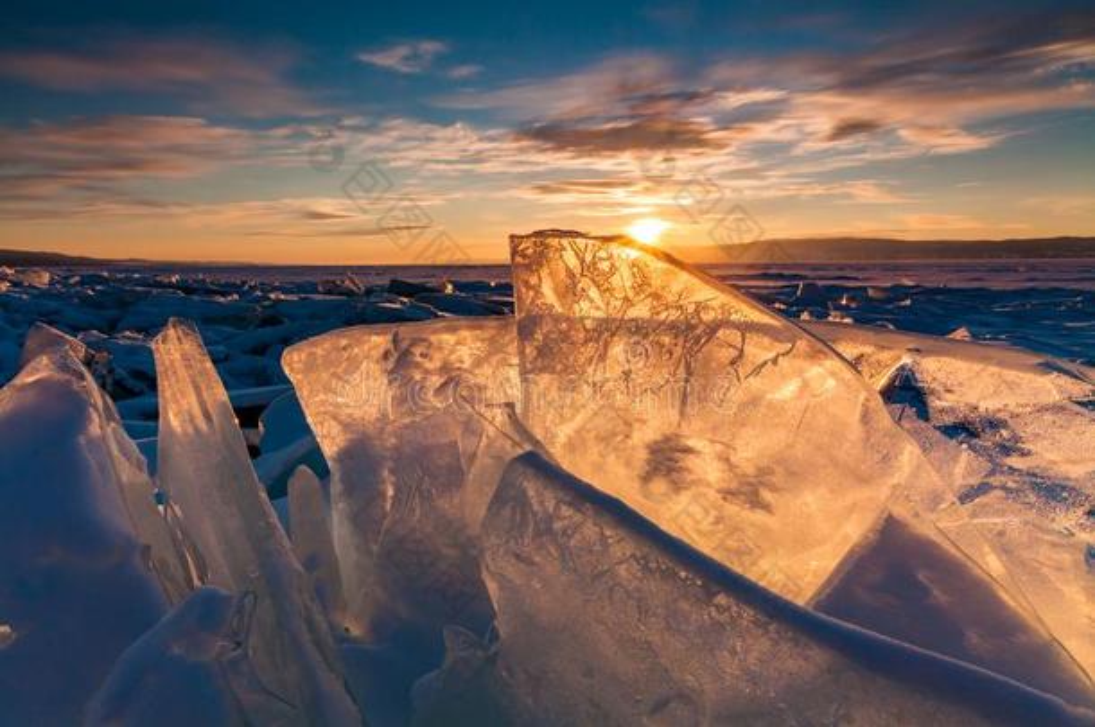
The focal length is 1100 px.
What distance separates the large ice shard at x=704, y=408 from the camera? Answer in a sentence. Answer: The large ice shard at x=704, y=408 has a depth from the camera of 1.61 meters.
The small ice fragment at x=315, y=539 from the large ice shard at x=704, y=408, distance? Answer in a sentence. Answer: Between the small ice fragment at x=315, y=539 and the large ice shard at x=704, y=408, the distance is 0.66 meters.
